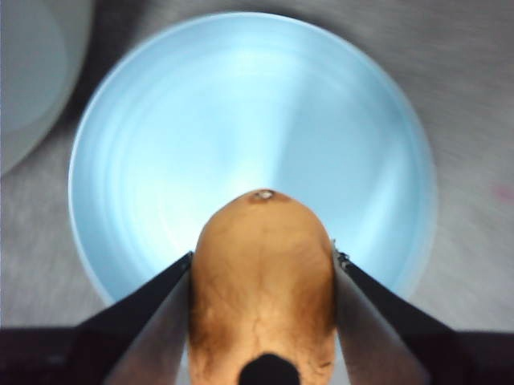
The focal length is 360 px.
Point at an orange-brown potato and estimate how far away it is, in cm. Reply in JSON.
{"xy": [263, 269], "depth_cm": 9.7}
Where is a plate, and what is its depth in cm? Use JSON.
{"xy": [234, 103], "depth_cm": 21.3}
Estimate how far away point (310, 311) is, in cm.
10.0
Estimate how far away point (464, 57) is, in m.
0.22
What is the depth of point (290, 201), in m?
0.11
